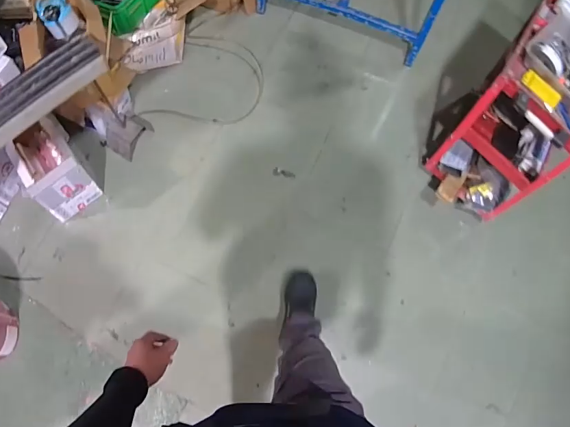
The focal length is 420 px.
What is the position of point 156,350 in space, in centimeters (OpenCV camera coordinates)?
(-20.8, 23.6, 66.2)

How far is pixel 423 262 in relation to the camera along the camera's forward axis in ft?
5.386

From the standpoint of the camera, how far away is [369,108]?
178.4 cm

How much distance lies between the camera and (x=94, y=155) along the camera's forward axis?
5.306 feet

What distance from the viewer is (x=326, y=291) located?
1540 mm

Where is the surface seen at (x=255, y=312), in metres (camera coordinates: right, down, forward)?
(-0.098, 0.355, 1.486)

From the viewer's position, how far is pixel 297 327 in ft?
3.984

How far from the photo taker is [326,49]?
1863mm

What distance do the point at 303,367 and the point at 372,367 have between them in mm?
708

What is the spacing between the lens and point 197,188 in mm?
1638

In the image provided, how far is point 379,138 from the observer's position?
1.731 metres

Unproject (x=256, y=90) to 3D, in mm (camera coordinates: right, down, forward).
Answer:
(-118, -532, 1776)

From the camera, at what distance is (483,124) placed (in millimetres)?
1384

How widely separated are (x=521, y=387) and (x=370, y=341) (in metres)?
0.789

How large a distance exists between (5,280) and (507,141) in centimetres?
197.7
